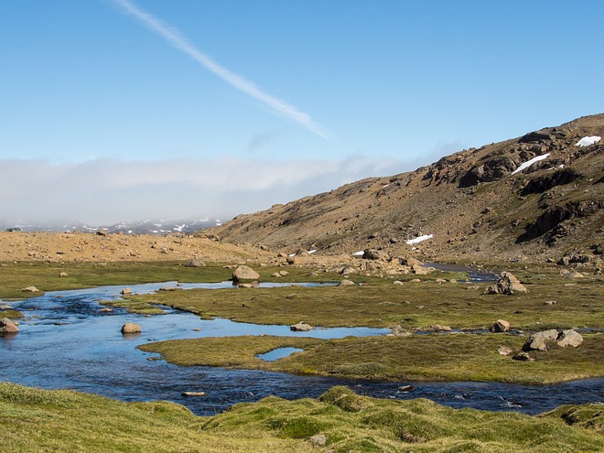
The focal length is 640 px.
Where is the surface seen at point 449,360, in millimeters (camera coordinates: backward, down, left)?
(-56177, 11921, -13109)

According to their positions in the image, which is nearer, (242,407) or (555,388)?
(242,407)

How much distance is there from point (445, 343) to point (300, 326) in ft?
67.1

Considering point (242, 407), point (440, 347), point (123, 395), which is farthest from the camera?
point (440, 347)

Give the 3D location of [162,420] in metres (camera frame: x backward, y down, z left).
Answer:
(-34.63, 10.60, 7.58)

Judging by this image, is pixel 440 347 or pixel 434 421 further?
pixel 440 347

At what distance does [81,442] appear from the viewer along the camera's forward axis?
25.2 m

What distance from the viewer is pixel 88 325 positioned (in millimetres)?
79399

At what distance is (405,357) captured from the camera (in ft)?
189

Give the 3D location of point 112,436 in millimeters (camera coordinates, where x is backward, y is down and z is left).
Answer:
(-27578, 9114, 8215)

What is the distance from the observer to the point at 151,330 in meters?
76.4

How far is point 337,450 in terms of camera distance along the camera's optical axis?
29.0 metres

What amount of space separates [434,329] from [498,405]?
102 ft

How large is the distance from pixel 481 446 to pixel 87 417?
1877cm

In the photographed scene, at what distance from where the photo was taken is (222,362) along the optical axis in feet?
192

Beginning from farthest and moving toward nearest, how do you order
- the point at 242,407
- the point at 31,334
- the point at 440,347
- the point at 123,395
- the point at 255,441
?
1. the point at 31,334
2. the point at 440,347
3. the point at 123,395
4. the point at 242,407
5. the point at 255,441

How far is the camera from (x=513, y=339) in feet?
208

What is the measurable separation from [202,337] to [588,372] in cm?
3945

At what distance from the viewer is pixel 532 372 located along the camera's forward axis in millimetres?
51017

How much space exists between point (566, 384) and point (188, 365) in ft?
104

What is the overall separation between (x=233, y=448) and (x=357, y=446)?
5636mm

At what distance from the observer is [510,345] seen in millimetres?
60609
